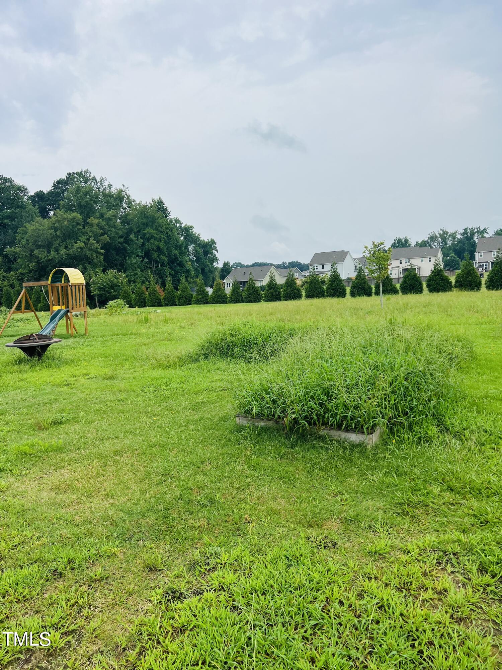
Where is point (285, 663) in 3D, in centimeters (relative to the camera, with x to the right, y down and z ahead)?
(14, 136, 156)

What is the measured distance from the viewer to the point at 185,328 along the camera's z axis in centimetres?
1306

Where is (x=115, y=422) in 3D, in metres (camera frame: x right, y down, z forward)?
(-1.66, 1.07, 4.60)

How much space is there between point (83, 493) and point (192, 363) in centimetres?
463

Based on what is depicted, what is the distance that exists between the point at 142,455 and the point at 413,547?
2482 millimetres

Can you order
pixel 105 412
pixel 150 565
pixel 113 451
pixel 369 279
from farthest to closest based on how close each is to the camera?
1. pixel 369 279
2. pixel 105 412
3. pixel 113 451
4. pixel 150 565

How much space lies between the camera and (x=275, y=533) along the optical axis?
7.92ft

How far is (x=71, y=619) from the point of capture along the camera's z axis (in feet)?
6.05

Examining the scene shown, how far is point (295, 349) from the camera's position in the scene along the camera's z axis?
5785 mm

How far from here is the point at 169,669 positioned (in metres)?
1.56

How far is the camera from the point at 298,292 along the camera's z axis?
3127cm

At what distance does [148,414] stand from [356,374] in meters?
2.66

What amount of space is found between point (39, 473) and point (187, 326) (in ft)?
33.5

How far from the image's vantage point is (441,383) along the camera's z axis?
4703mm

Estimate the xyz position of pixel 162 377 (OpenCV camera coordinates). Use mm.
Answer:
(-1578, 755, 6703)

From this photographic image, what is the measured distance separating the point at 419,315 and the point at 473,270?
18423mm

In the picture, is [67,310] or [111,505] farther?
[67,310]

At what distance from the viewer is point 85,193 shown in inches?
1629

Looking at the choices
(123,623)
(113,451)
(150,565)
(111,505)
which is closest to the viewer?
(123,623)

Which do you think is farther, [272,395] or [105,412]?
[105,412]

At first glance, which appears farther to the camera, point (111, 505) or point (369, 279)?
point (369, 279)

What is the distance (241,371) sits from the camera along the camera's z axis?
660 centimetres

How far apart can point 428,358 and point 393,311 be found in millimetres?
8225
